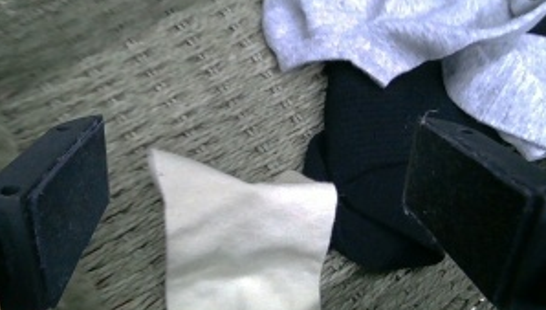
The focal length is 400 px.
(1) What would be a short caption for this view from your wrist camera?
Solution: Fabric items between gripper jaws
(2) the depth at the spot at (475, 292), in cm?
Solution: 22.8
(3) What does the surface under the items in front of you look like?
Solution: A woven, straw-like surface
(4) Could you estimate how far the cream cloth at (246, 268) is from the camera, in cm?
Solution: 19.3
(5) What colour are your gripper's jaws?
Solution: The gripper's jaws are black.
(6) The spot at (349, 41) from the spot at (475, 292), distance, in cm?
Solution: 15.0
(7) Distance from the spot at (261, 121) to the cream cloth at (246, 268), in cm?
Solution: 7.7
